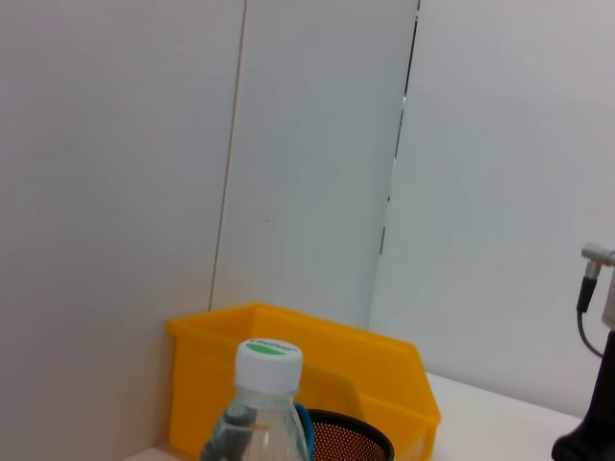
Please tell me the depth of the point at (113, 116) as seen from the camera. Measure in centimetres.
43.1 cm
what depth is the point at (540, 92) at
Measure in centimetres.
79.0 cm
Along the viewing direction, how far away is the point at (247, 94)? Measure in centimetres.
56.1 cm
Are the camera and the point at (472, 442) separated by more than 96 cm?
No
